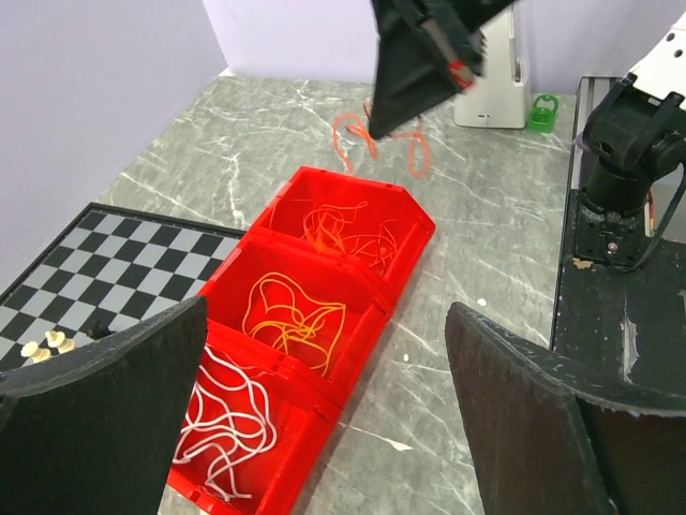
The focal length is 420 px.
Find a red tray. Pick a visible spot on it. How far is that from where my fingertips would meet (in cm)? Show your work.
Where the fingertips would meet: pixel (324, 310), depth ≈ 14.9 cm
Red tray: pixel (313, 188), depth ≈ 53.7 cm
Forward = object depth - fingertip depth = 53.7 - 14.9 = 38.8 cm
Right of the fingertips ≈ -3.0 cm
Down from the fingertips ≈ -11.0 cm
Distance = √(forward² + right² + down²) = √(38.8² + (-3.0)² + (-11.0)²) = 40.4 cm
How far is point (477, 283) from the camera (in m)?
0.475
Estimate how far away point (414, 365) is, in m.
0.427
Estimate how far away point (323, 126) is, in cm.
71.8
